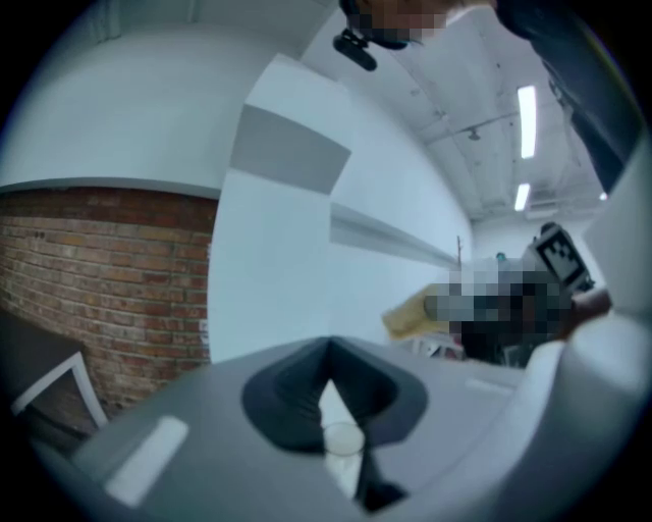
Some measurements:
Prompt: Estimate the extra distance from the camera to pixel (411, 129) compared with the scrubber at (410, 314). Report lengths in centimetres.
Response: 117.4 centimeters

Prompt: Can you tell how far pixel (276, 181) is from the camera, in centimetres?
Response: 46.9 centimeters

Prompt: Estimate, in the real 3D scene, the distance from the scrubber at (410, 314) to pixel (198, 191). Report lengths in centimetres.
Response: 64.8 centimeters

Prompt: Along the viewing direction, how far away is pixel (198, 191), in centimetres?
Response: 39.6 centimeters

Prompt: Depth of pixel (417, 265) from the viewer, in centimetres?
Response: 127.2 centimeters

